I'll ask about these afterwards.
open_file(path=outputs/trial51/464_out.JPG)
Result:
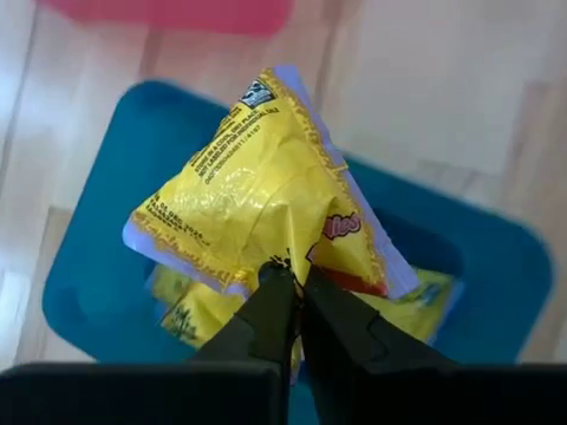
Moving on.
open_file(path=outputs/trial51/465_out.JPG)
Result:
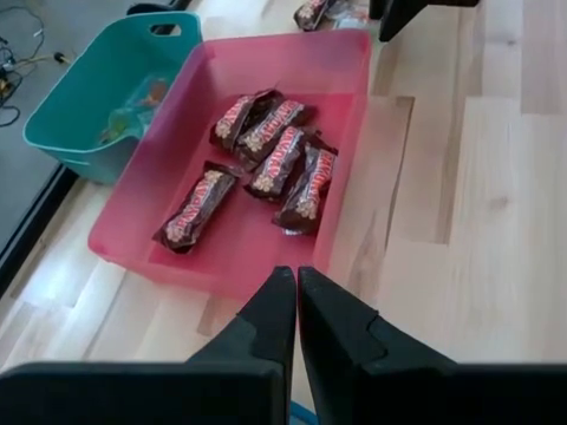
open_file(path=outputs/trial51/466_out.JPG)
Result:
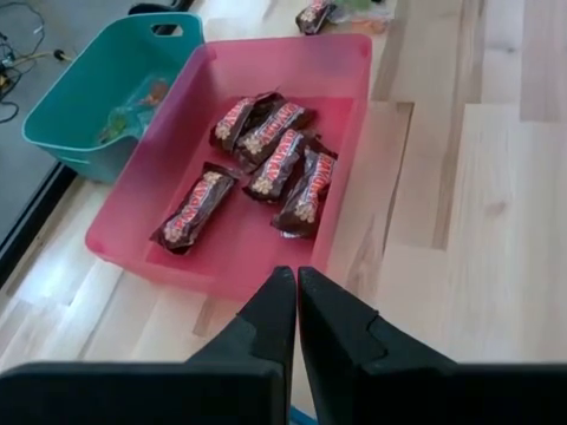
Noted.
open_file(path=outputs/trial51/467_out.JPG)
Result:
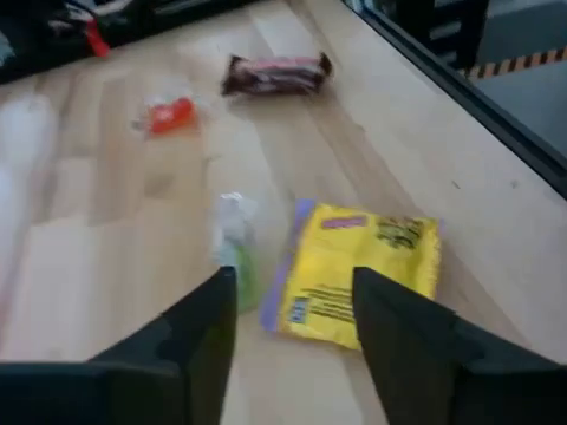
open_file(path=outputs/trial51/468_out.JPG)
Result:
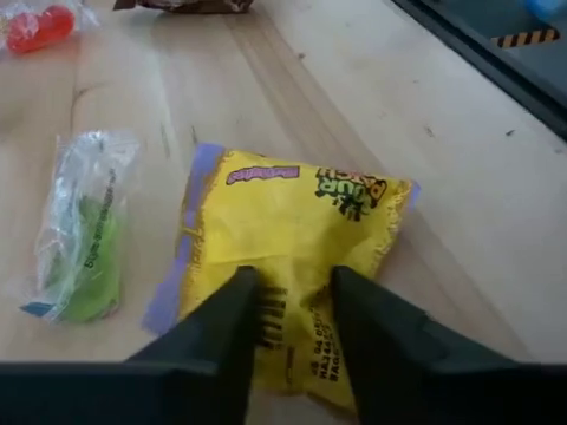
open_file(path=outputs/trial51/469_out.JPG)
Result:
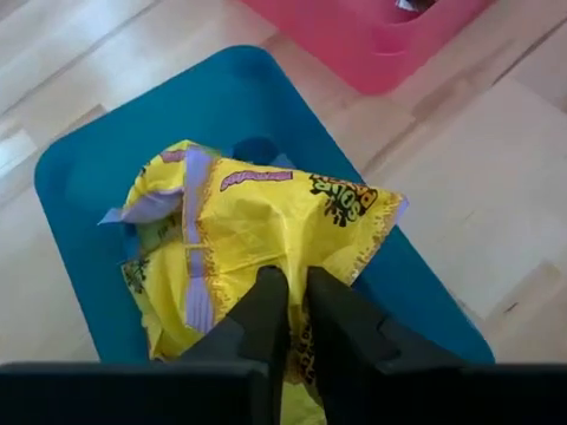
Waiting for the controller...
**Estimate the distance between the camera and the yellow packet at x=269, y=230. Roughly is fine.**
10 centimeters

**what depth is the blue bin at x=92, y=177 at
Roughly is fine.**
19 centimeters

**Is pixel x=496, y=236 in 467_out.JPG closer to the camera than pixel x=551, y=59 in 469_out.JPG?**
yes

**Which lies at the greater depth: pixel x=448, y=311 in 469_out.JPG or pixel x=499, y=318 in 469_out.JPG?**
pixel x=499, y=318 in 469_out.JPG

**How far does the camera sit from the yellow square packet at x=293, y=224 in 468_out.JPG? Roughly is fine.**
11 centimeters

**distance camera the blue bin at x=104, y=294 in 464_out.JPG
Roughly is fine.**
20 centimeters

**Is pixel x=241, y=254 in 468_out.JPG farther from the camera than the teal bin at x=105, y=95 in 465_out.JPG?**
no

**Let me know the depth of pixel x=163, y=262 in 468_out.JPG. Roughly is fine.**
13 centimeters

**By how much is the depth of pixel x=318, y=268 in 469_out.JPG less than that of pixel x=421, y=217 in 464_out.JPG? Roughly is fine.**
9 centimeters

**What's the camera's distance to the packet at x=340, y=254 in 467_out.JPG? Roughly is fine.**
19 centimeters

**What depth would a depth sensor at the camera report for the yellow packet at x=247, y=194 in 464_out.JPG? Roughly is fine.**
10 centimeters

